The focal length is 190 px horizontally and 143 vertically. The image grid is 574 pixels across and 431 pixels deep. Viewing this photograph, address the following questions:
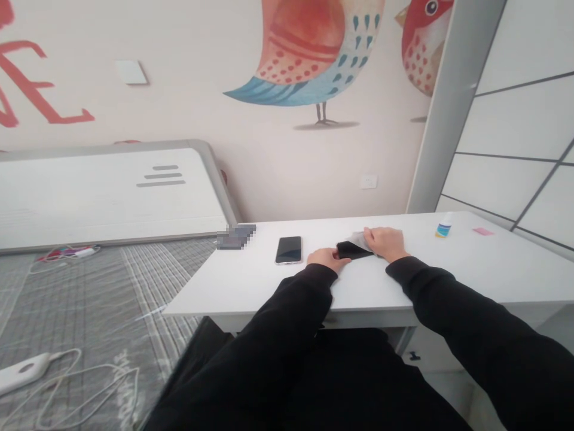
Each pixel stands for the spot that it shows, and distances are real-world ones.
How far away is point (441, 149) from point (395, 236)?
0.69 m

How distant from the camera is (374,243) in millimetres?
438

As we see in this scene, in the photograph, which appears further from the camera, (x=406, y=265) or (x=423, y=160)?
(x=423, y=160)

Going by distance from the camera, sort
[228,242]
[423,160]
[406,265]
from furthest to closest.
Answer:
[423,160]
[228,242]
[406,265]

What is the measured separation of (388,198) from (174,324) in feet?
3.79

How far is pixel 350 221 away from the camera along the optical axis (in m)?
0.60

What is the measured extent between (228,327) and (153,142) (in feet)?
3.32

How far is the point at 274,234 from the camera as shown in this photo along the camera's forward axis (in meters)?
0.65

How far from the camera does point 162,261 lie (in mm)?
902

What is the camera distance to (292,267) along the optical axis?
1.551 feet

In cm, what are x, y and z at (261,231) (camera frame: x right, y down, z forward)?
(-8.8, 7.9, 69.9)

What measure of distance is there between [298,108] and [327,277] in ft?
2.94

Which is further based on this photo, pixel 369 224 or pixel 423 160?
pixel 423 160

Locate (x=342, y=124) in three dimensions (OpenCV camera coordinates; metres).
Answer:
(0.256, -0.552, 0.851)

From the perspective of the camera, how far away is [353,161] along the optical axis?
3.096 ft

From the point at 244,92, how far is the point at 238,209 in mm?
677

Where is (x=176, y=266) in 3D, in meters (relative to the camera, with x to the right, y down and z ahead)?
(-0.445, 0.283, 0.845)

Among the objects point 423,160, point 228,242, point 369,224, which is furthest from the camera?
point 423,160

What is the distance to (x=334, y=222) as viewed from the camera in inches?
24.67

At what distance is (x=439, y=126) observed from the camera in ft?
2.41

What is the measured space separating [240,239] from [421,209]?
964 mm

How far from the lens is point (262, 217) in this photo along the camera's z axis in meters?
1.13
